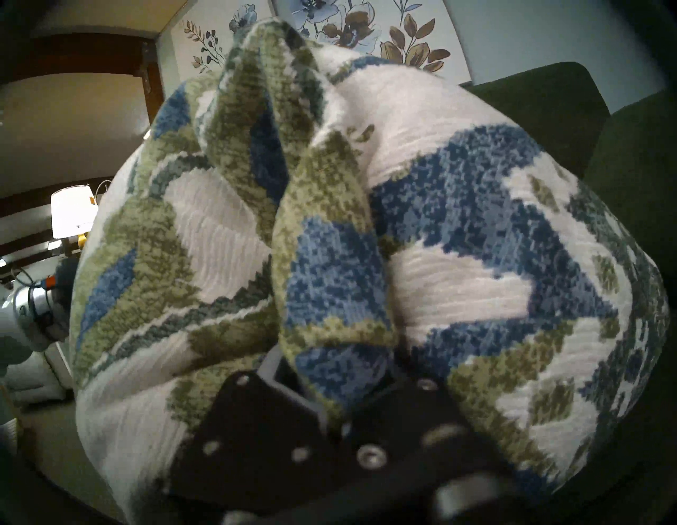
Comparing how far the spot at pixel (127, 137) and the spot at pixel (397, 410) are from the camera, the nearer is the spot at pixel (397, 410).
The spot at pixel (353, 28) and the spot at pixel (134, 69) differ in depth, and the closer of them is the spot at pixel (353, 28).
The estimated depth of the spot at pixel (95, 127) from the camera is 2292 millimeters.
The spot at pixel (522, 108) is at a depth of 478 millimeters.
